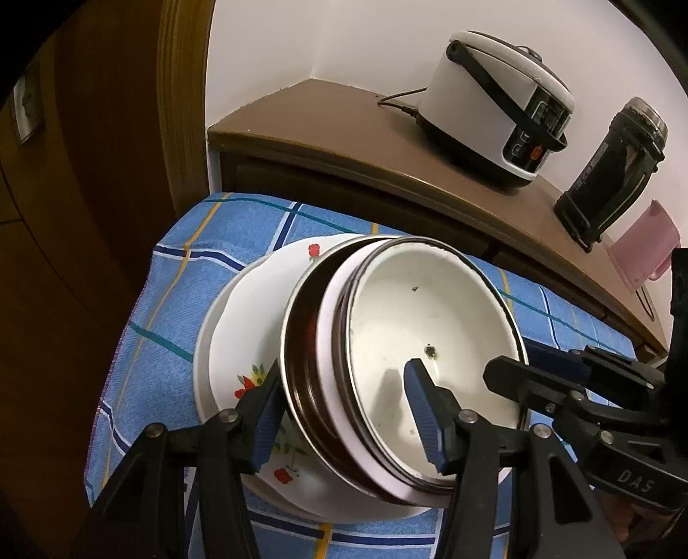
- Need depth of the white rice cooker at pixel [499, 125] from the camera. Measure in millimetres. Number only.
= 223
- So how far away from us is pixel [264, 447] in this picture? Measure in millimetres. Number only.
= 72
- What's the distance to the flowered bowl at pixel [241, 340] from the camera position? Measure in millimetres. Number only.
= 128
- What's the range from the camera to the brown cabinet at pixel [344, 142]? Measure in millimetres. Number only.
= 256
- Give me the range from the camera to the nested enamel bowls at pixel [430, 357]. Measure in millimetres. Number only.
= 144
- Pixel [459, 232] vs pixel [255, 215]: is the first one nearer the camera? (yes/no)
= No
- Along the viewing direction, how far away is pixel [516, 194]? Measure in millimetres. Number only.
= 331
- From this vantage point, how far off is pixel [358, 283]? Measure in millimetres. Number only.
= 91
